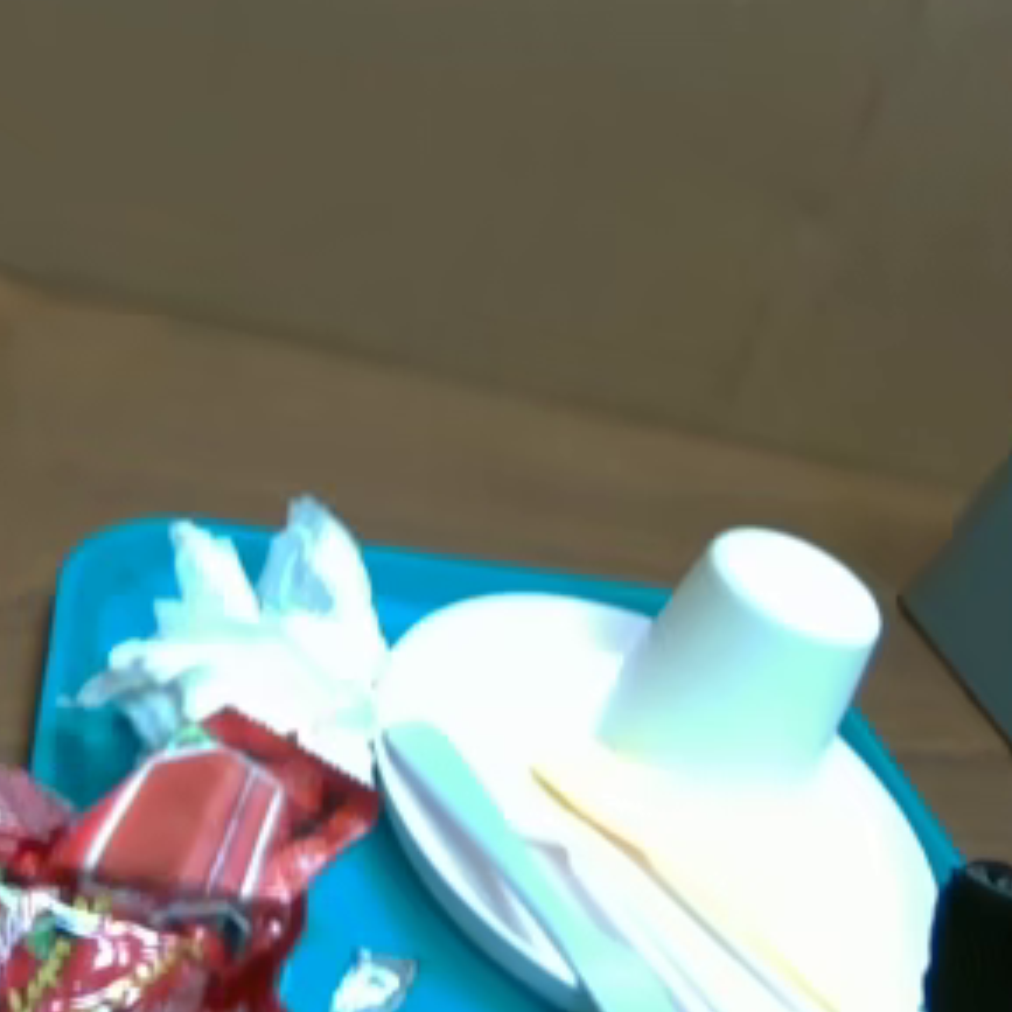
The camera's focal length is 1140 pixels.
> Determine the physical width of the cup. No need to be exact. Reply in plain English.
I'd put it at 6 cm.
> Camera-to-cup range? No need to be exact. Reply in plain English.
Around 35 cm.
